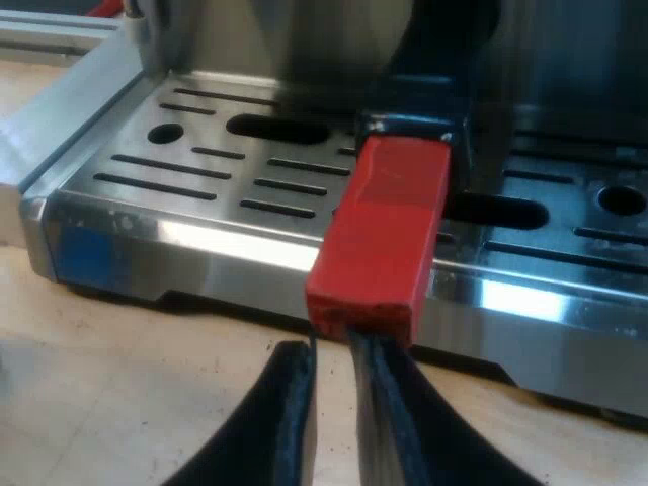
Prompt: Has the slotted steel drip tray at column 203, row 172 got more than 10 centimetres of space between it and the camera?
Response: yes

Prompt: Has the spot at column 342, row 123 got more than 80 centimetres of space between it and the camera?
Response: no

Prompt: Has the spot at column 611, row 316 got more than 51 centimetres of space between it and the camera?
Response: no

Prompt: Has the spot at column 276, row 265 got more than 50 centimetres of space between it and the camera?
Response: no

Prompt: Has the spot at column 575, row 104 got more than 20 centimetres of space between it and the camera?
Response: yes

